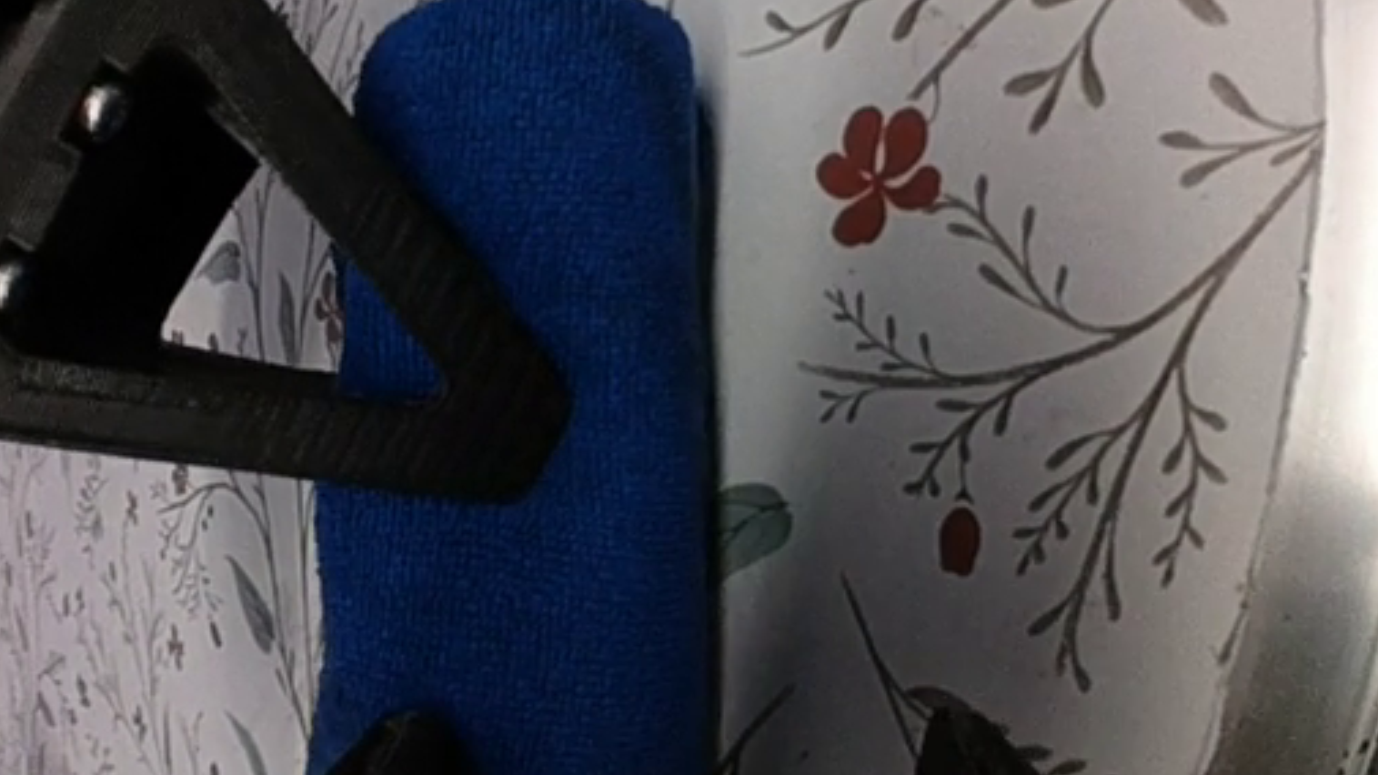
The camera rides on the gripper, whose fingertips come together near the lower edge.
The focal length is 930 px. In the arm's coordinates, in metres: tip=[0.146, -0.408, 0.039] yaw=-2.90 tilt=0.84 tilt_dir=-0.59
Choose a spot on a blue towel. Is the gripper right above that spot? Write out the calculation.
Blue towel: pixel (541, 623)
Where the gripper would land: (821, 690)
Offset right in the picture ≈ -0.017 m
Offset up in the picture ≈ 0.014 m
Picture right, in the arm's axes = (cos(yaw), sin(yaw)) = (cos(-2.90), sin(-2.90)) = (-0.971, -0.239)
Picture up, in the arm's axes = (-sin(yaw), cos(yaw)) = (0.239, -0.971)
Move = offset right × picture right + offset up × picture up = -0.017 × (-0.971, -0.239) + 0.014 × (0.239, -0.971) = (0.020, -0.010) m
New position = tip + move = (0.146, -0.408) + (0.020, -0.010) = (0.166, -0.418) m
Length of the move = √(0.020² + (-0.010)²) = 0.022 m
Lined up (within 0.02 m)? 0.022 ≥ 0.02, so no
